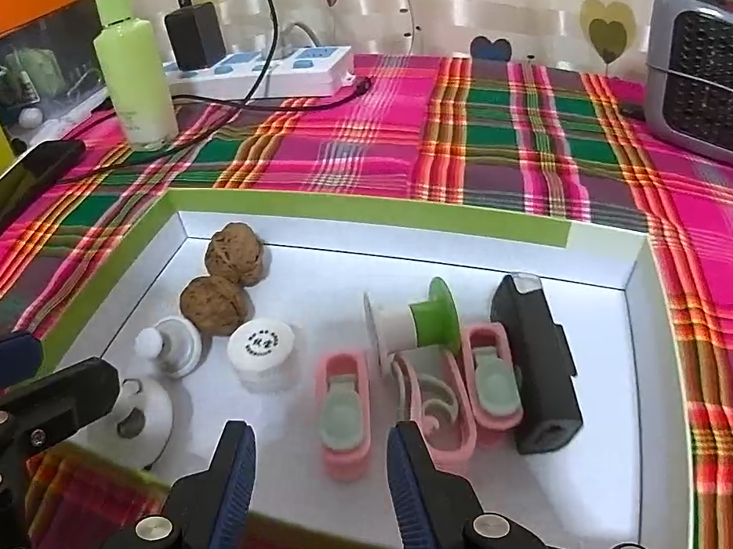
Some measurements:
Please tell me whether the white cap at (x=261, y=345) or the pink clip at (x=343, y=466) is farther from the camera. the white cap
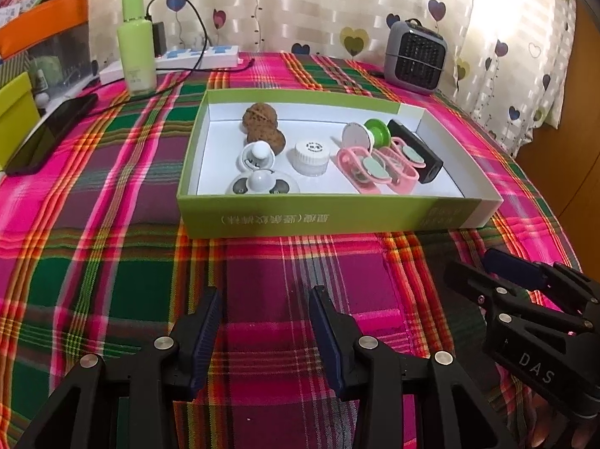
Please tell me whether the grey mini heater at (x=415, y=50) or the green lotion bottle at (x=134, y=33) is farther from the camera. the grey mini heater
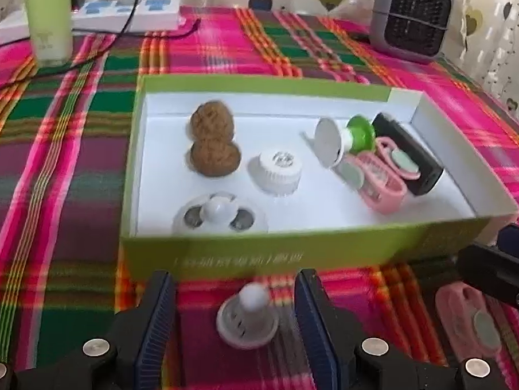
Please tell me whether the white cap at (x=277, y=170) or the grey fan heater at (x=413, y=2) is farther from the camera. the grey fan heater
